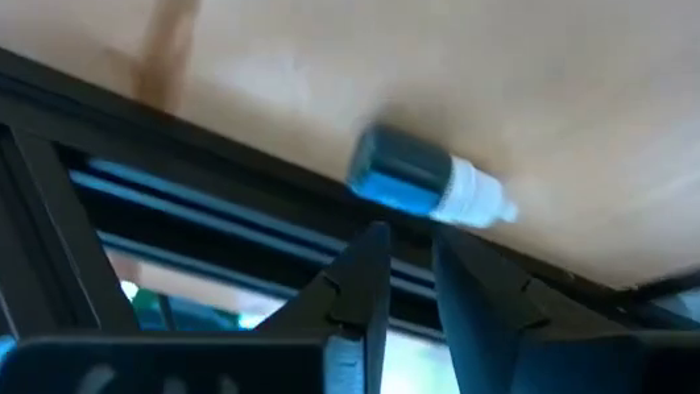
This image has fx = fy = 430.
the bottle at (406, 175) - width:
20 millimetres.
